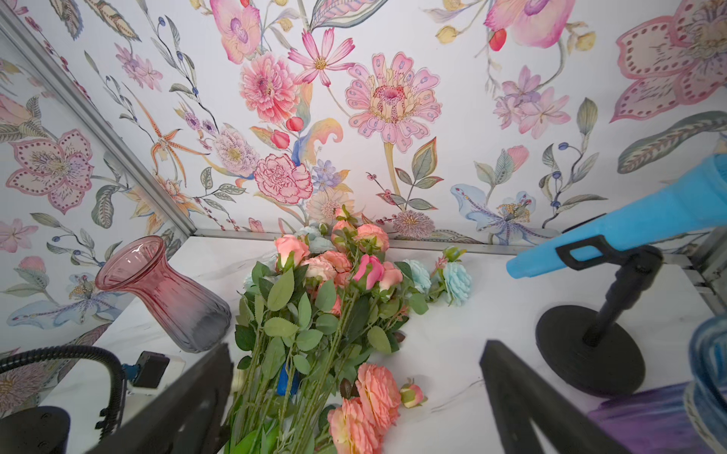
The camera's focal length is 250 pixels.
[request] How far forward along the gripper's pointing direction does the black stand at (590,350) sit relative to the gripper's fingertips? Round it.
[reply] For the fingertips to be even with the black stand at (590,350), the arm must advance 0.17 m.
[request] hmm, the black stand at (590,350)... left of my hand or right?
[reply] With respect to the fingers, the black stand at (590,350) is located on the right.
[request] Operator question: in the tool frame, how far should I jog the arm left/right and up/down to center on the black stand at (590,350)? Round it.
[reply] The alignment correction needed for the black stand at (590,350) in gripper coordinates is 0.31 m to the right and 0.21 m down.
